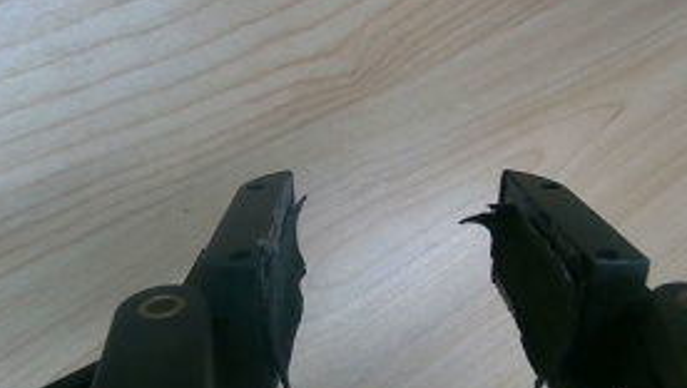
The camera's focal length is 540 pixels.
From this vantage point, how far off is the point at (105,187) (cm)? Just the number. 15.5
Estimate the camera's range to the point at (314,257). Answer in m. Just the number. 0.174
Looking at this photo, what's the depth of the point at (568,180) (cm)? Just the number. 21.2
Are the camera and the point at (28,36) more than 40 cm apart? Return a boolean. False
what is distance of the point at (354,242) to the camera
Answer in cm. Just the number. 17.9
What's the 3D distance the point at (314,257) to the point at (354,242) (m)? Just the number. 0.015
